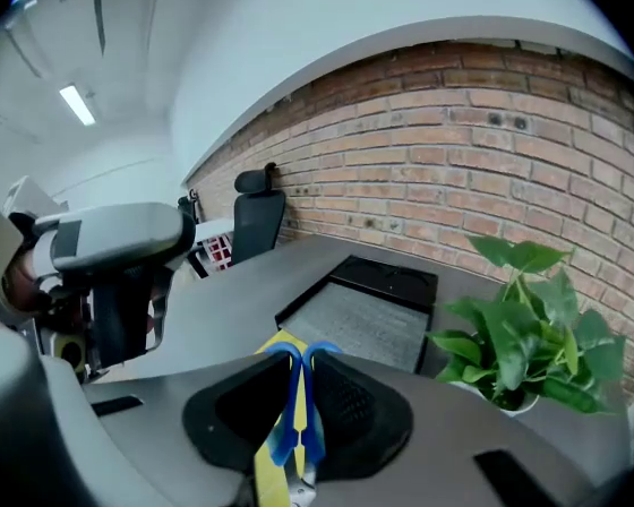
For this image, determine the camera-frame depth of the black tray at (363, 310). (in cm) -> 25.4 cm
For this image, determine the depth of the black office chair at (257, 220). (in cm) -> 88.6 cm
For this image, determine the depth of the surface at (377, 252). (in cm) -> 58.8 cm
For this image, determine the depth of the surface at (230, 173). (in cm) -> 128.9 cm
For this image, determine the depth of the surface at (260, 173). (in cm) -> 83.1 cm
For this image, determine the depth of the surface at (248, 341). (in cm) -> 27.5 cm
